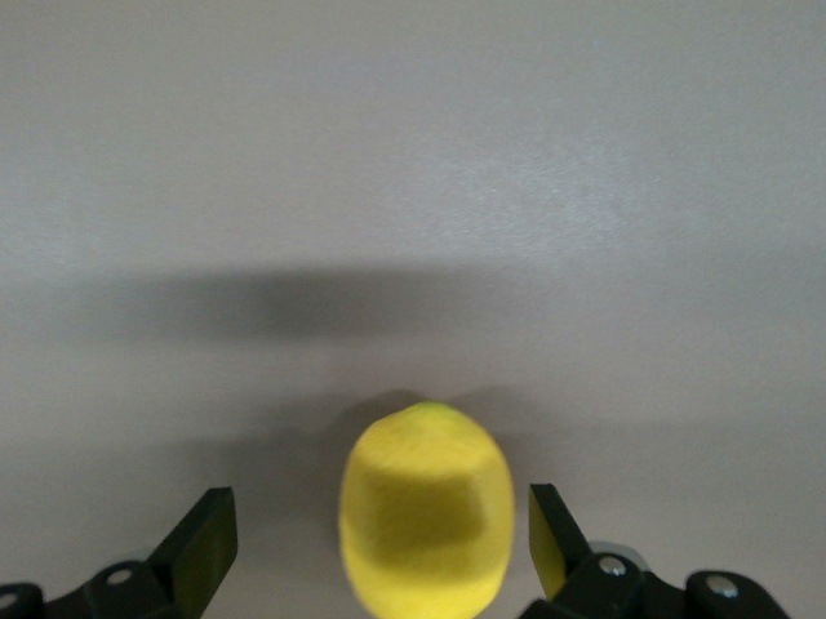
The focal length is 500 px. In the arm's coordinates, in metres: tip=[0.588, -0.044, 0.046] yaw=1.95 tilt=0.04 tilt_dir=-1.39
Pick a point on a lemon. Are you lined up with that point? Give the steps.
Lemon: at (426, 508)
Going straight down, the gripper lands at: (384, 489)
Offset right in the picture ≈ 0.014 m
Offset up in the picture ≈ -0.006 m
Picture right, in the arm's axes = (cos(yaw), sin(yaw)) = (cos(1.95), sin(1.95)) = (-0.370, 0.929)
Picture up, in the arm's axes = (-sin(yaw), cos(yaw)) = (-0.929, -0.370)
Move = offset right · picture right + offset up · picture up = 0.014 · (-0.370, 0.929) + (-0.006) · (-0.929, -0.370) = (0.000, 0.015) m
Target = tip + move = (0.588, -0.044) + (0.000, 0.015) = (0.588, -0.029) m
Distance to move = √(0.000² + 0.015²) = 0.015 m
Lined up (within 0.02 m)? 0.015 < 0.02, so yes
